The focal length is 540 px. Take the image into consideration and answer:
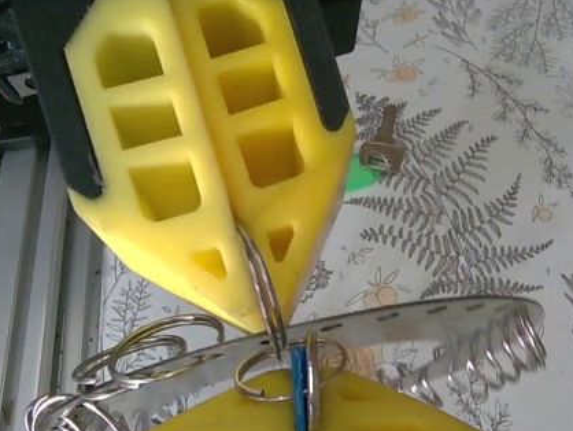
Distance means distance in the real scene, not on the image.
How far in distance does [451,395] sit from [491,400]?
0.018 meters

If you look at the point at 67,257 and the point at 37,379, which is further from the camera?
the point at 67,257

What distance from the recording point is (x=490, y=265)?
274 millimetres

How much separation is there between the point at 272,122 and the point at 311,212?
0.67 inches

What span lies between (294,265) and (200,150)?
0.083 ft

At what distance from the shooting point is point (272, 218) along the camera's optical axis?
9.2 centimetres

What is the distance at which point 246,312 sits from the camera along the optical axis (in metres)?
0.091

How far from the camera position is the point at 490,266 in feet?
0.899

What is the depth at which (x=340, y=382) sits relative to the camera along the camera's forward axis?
0.281 ft

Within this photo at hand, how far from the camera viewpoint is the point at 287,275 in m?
0.093

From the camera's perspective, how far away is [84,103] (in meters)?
0.089

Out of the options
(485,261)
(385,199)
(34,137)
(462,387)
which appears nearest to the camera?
(462,387)

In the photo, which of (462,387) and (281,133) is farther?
(462,387)

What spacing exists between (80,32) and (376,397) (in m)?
0.076

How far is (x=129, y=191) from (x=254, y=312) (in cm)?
2.9

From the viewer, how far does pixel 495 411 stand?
0.239 meters

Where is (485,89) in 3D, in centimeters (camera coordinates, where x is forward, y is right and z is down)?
(33.4, 12.7, -8.0)

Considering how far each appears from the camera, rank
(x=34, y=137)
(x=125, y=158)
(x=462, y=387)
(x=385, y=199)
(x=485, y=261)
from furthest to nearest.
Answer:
1. (x=34, y=137)
2. (x=385, y=199)
3. (x=485, y=261)
4. (x=462, y=387)
5. (x=125, y=158)

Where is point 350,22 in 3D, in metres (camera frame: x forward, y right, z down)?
(0.149, 0.018, -0.055)

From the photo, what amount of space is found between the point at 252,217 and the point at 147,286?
0.675 ft

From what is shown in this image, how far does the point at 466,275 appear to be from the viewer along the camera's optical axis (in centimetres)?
27.3

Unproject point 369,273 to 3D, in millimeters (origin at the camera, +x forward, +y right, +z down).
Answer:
(277, 43, 30)

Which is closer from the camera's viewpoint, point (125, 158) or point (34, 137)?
point (125, 158)
